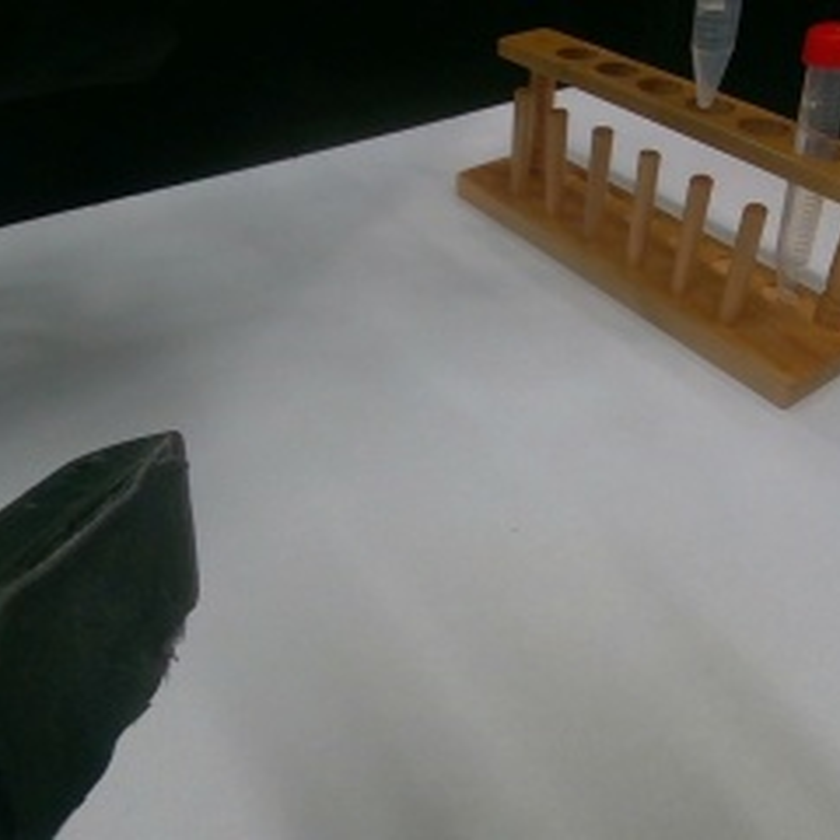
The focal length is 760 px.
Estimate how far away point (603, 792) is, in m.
0.207
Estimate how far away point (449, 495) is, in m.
0.286
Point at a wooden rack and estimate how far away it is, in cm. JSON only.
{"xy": [782, 341], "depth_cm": 33.5}
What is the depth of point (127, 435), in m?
0.307
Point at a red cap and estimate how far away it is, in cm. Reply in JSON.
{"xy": [834, 40], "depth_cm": 28.0}
